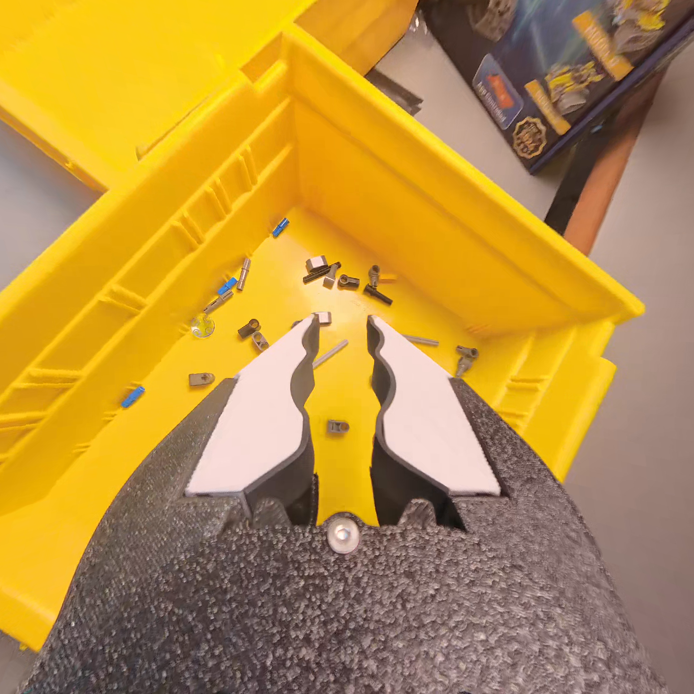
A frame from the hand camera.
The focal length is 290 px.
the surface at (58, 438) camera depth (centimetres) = 16
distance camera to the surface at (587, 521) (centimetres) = 17
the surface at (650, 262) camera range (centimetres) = 20
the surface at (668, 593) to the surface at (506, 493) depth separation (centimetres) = 11
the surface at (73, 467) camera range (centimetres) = 18
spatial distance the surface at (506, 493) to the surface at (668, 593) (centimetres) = 23
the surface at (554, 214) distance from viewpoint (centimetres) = 26
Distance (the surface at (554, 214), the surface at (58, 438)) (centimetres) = 40
